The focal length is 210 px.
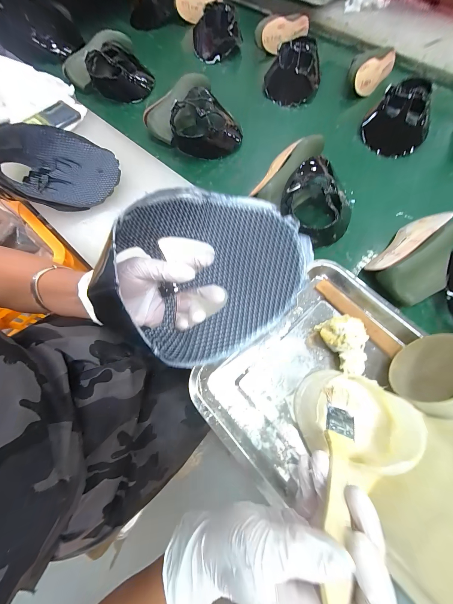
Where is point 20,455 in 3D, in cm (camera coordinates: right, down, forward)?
(-17.6, 13.0, 18.0)

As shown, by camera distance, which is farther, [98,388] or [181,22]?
[181,22]

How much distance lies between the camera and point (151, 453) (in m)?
0.337

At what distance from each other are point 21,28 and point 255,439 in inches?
49.44

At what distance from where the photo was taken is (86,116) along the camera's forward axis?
1.682ft

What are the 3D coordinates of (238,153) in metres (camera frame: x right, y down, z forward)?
(0.030, -0.370, 0.528)

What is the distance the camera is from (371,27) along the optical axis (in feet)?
2.165

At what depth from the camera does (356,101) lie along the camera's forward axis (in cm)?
58.9

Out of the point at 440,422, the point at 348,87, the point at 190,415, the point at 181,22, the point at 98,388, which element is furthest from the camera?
the point at 181,22

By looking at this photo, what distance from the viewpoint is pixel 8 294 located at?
25.4 centimetres

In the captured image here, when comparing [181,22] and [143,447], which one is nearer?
[143,447]

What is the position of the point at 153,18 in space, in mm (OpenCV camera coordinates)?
(-269, -1046, 779)

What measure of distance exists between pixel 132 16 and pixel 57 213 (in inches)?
39.17

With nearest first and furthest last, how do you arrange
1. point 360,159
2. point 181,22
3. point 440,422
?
point 440,422 → point 360,159 → point 181,22

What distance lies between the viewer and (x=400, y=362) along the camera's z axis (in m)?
0.277

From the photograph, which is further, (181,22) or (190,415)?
(181,22)

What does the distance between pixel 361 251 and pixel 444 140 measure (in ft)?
1.390

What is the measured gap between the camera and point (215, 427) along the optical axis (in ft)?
0.806

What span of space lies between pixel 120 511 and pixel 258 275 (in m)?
0.397

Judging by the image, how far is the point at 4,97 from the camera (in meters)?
0.480

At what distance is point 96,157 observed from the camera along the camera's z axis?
424 mm

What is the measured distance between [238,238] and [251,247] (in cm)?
1.7

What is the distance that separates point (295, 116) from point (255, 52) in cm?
32.5
